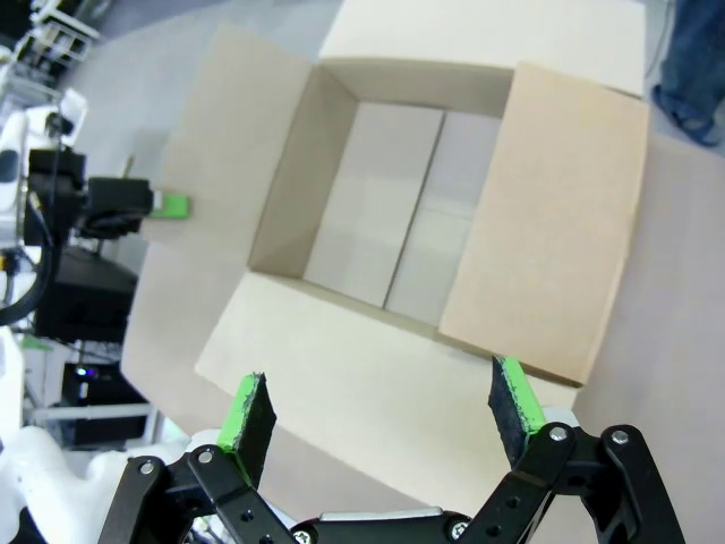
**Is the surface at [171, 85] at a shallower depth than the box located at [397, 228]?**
no

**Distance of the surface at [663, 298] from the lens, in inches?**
13.2 in

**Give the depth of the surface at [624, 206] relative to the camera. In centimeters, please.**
26.8 cm

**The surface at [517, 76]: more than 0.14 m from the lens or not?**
yes

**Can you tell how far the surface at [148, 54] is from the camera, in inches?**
87.8 in

